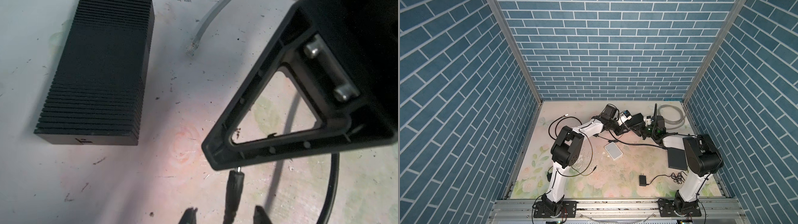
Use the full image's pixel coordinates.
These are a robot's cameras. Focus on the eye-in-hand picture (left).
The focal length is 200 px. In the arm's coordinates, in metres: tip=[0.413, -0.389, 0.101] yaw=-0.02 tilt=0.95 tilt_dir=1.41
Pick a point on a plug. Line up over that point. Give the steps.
Plug: pixel (234, 192)
Where the gripper would land: (200, 213)
Error right in the picture ≈ 0.007 m
Error up in the picture ≈ 0.009 m
Picture right, in the arm's axes = (cos(yaw), sin(yaw)) = (cos(-0.02), sin(-0.02)) = (1.000, -0.020)
Picture up, in the arm's axes = (-sin(yaw), cos(yaw)) = (0.020, 1.000)
Move = error right × picture right + error up × picture up = 0.007 × (1.000, -0.020) + 0.009 × (0.020, 1.000) = (0.007, 0.009) m
Goal = tip + move = (0.413, -0.389) + (0.007, 0.009) = (0.420, -0.380) m
Length of the move = √(0.007² + 0.009²) = 0.011 m
Lined up to begin with (within 0.02 m)? 0.011 < 0.02, so yes
